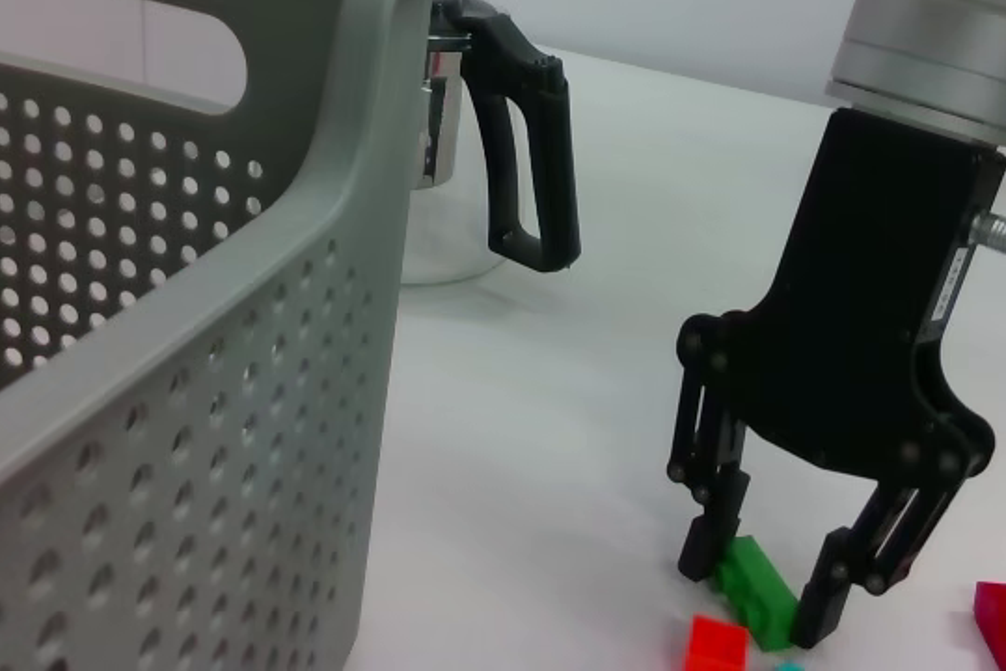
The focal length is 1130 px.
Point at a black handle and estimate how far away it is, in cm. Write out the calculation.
Location: (503, 69)
Edge pixels: (499, 13), (548, 271)
Apparent size = √((548 - 499)² + (271 - 13)²) = 263 px
True size ≈ 10.8 cm
Depth = focal length × true size / apparent size = 1130 × 10.8 / 263 = 46.4 cm
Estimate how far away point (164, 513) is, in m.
0.171
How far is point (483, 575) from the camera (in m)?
0.340
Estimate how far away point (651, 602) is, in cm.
33.9
